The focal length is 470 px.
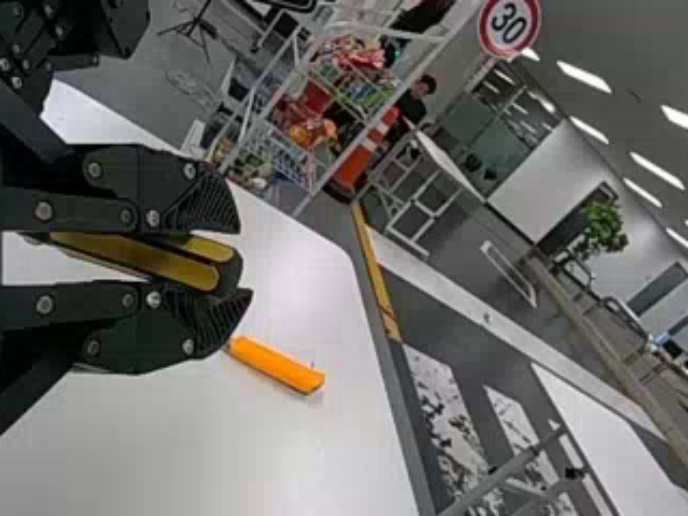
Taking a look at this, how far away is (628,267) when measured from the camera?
22.146 feet

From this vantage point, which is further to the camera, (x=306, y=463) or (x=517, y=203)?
(x=517, y=203)

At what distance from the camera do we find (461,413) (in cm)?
241.3

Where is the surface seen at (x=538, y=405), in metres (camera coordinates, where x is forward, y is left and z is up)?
(3.254, -1.410, -1.070)

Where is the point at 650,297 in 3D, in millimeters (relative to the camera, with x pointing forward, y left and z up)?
(6747, -4733, -619)

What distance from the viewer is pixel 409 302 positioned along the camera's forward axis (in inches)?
121.87

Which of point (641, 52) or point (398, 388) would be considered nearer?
point (398, 388)

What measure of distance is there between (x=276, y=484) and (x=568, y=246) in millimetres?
7178

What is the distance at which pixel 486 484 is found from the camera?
4.648ft

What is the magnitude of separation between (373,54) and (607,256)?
22.073 ft

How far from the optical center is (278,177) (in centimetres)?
157.4

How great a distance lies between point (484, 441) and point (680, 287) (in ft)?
20.347

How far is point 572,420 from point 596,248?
6.346 m

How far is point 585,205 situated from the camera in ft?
21.725

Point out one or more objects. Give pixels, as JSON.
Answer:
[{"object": "handle", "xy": [138, 256]}]

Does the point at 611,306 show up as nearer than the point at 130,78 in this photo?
No

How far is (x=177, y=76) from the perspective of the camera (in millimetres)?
3310

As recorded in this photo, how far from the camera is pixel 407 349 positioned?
2.568m
